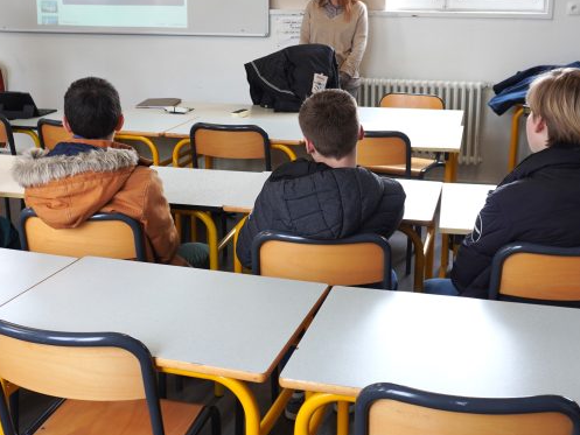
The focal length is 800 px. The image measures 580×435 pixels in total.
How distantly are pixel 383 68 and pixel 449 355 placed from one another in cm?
416

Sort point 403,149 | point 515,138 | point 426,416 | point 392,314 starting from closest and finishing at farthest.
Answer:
1. point 426,416
2. point 392,314
3. point 403,149
4. point 515,138

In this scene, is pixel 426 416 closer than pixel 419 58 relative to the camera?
Yes

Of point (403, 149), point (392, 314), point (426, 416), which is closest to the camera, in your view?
point (426, 416)

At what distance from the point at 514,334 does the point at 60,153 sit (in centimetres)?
141

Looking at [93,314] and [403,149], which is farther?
[403,149]

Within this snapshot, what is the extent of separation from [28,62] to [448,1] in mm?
3331

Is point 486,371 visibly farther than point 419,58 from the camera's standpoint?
No

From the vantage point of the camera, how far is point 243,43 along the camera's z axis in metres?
5.80

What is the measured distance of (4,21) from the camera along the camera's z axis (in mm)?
6298

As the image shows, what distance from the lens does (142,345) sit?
1.55m

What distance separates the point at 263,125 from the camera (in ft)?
13.8

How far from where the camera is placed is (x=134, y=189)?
241 centimetres

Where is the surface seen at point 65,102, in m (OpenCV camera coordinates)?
(-0.71, -0.36, 2.50)

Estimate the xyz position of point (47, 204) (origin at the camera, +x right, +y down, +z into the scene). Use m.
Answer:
(-0.71, -0.04, 2.33)

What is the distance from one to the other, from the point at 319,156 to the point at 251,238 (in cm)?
31

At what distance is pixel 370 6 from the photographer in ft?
17.9

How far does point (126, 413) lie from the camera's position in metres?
1.94

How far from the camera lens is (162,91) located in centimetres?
609

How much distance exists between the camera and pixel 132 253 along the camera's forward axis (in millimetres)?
2379

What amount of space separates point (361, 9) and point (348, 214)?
322 cm

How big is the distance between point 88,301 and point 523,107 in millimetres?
3648

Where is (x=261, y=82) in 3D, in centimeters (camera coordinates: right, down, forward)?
(-16, -78, 455)
